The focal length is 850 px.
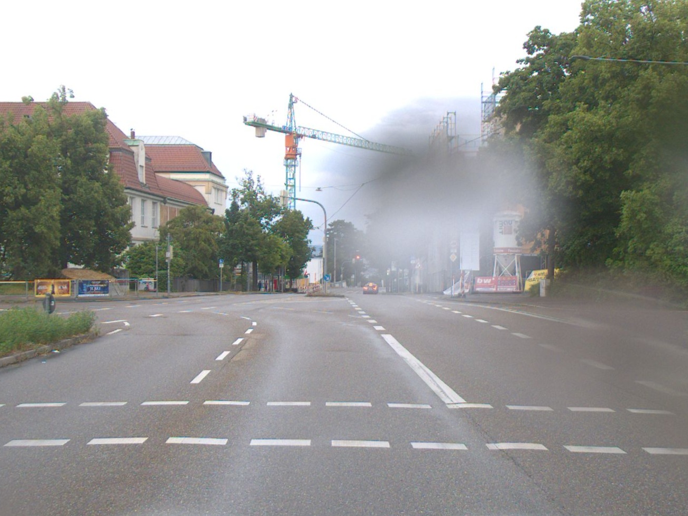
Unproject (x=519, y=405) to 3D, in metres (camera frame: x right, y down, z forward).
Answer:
(2.02, 1.61, 9.80)

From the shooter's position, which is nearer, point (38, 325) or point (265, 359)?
point (265, 359)

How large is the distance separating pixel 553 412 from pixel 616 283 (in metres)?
31.7

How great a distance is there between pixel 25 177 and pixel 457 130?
3856 cm

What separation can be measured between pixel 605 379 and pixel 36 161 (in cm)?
4451

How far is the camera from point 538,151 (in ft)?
132

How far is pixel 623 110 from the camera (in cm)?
3861

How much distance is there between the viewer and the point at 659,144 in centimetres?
3654

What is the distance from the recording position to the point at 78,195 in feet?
189

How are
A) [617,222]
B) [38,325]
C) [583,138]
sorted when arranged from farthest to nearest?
1. [617,222]
2. [583,138]
3. [38,325]

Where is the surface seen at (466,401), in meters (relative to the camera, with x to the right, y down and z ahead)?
(1.43, 1.60, 9.95)

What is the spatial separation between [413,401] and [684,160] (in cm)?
3074

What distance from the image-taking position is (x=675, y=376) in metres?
13.2

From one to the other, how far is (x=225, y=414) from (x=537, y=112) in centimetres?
4121

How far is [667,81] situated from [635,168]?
3707 mm

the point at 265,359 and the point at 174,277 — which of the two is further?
the point at 174,277

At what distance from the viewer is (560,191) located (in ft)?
126

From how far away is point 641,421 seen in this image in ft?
29.4

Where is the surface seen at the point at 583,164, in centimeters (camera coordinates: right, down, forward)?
(1060, -396, 3782)

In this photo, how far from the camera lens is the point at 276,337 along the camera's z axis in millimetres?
19111

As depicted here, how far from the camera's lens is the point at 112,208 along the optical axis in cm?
6108

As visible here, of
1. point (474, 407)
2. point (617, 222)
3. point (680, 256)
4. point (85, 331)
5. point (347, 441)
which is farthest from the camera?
point (617, 222)

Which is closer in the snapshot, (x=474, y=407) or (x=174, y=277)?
(x=474, y=407)
